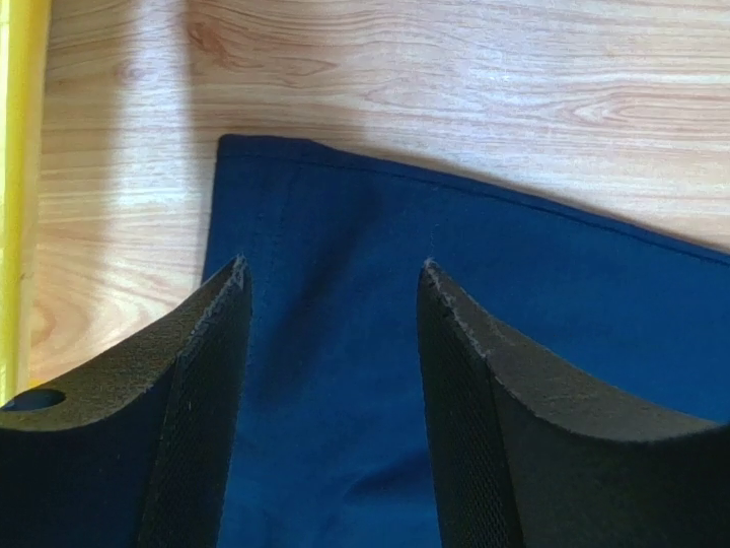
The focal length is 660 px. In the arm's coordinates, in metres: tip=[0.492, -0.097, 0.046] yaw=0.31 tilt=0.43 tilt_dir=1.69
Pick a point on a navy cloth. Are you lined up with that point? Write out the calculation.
Navy cloth: at (716, 333)
Going straight down, the gripper lands at: (323, 211)
Offset right in the image ≈ 0.127 m
Offset up in the image ≈ -0.050 m
Image right, in the arm's axes = (cos(yaw), sin(yaw)) = (cos(0.31), sin(0.31)) = (0.952, 0.305)
Image up, in the arm's axes = (-sin(yaw), cos(yaw)) = (-0.305, 0.952)
Move = offset right · image right + offset up · image up = 0.127 · (0.952, 0.305) + (-0.050) · (-0.305, 0.952) = (0.136, -0.009) m
New position = tip + move = (0.492, -0.097) + (0.136, -0.009) = (0.628, -0.106) m
Length of the move = √(0.136² + (-0.009)²) = 0.136 m
Lined up (within 0.02 m)? 0.136 ≥ 0.02, so no
